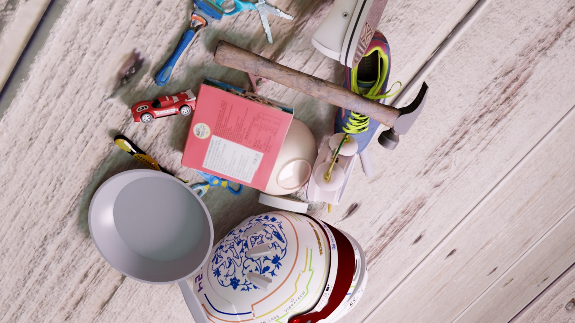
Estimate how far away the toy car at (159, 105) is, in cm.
59.6
